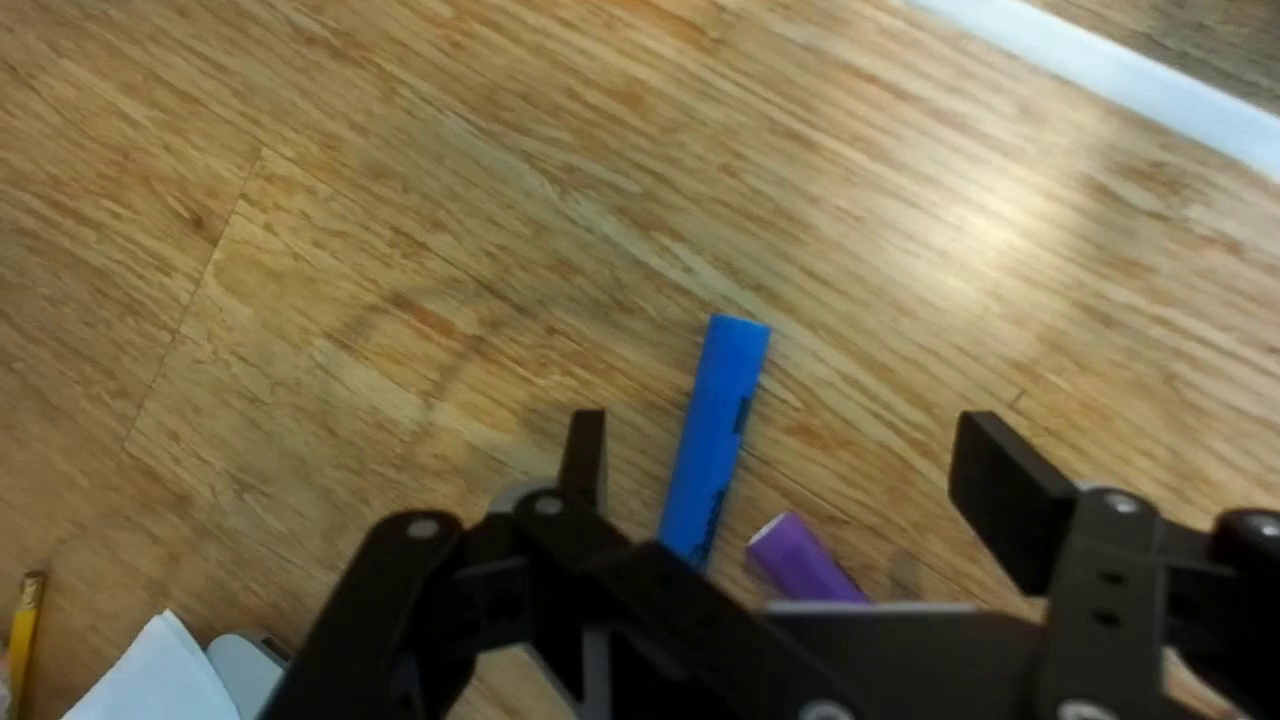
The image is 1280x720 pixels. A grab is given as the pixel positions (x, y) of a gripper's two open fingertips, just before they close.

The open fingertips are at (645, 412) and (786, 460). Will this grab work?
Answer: Yes

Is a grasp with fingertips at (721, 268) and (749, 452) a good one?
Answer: No

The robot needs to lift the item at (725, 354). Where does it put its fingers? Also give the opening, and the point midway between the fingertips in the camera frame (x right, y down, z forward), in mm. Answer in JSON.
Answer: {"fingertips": [[653, 417], [779, 453]], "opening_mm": 40, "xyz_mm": [22, 21, 224]}

